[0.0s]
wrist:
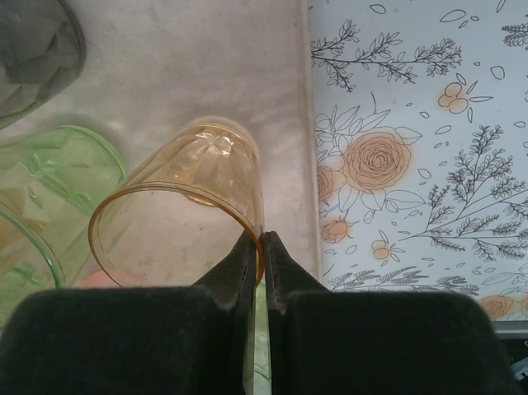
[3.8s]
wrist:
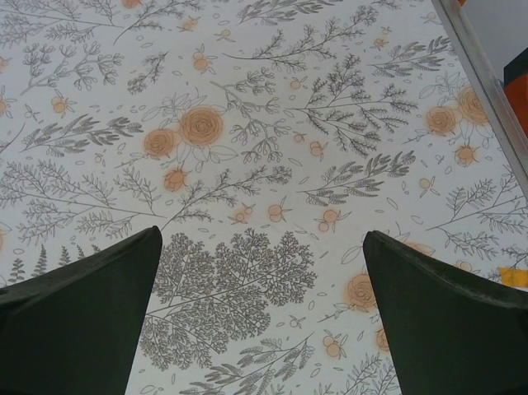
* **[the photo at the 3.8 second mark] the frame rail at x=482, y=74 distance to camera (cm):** 31.8
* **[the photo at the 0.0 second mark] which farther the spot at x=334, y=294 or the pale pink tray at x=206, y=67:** pale pink tray at x=206, y=67
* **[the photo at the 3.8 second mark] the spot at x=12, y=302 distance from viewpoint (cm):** 6.5
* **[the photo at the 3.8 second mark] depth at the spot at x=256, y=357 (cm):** 25.3
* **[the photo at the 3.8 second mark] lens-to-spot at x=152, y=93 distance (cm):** 30.7
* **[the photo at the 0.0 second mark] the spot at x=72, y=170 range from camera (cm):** 16.9
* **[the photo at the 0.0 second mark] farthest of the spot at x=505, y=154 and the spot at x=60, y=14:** spot at x=505, y=154
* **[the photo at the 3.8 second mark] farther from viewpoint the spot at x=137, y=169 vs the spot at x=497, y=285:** spot at x=137, y=169
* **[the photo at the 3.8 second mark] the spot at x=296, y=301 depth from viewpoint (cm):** 26.3
